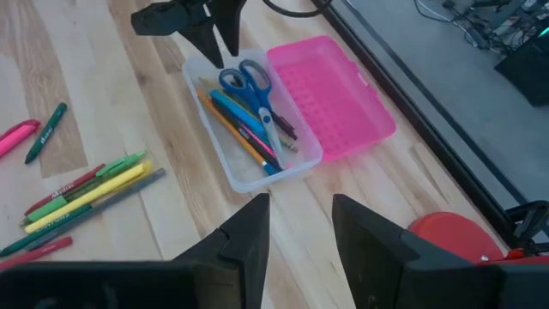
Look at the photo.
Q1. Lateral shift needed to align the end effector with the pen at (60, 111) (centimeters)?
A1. About 28.3 cm left, I think.

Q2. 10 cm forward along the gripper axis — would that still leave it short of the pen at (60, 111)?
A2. Yes.

